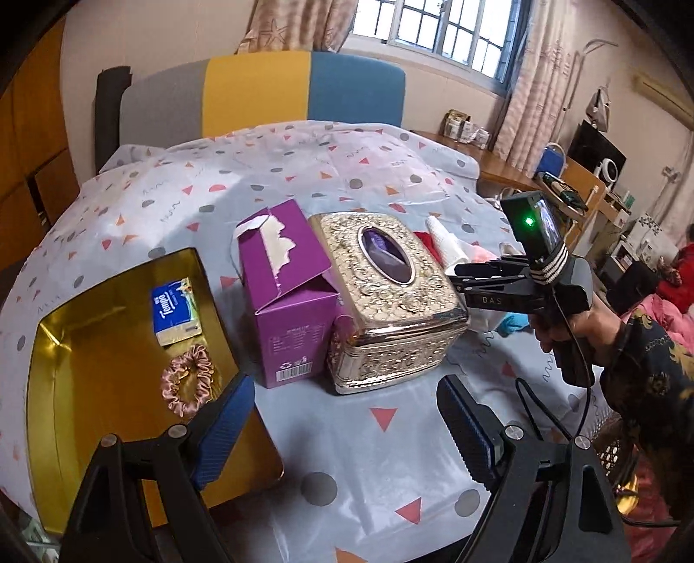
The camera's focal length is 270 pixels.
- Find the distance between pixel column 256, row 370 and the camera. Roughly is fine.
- The estimated depth of pixel column 256, row 370 from the camera is 10 inches.
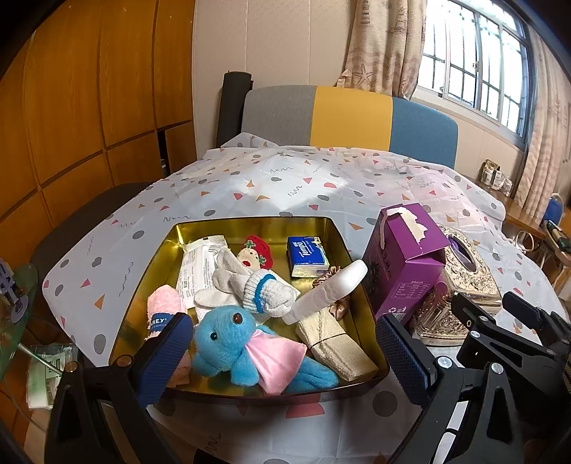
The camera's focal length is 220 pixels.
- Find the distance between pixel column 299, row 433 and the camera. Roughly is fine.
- The estimated depth of pixel column 299, row 433 from the camera is 6 inches.
